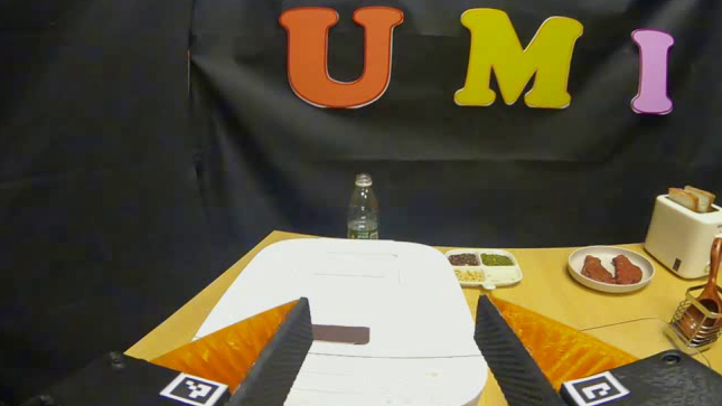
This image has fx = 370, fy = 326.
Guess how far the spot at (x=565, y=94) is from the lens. The depth is 77.8cm.
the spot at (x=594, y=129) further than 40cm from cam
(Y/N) Y
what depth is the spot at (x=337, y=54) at The spot at (x=337, y=54) sits about 82.4cm away.
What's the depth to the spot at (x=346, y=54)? Estimated at 82.2cm.
